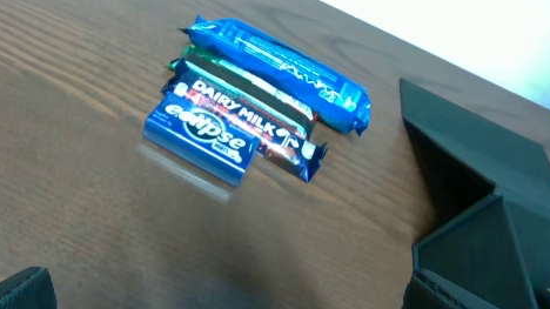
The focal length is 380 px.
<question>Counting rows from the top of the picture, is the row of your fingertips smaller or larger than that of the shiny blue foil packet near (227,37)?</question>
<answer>larger</answer>
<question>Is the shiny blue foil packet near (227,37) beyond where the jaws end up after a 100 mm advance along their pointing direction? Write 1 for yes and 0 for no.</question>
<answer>1</answer>
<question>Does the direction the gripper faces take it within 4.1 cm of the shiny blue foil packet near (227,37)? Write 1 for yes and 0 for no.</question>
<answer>1</answer>
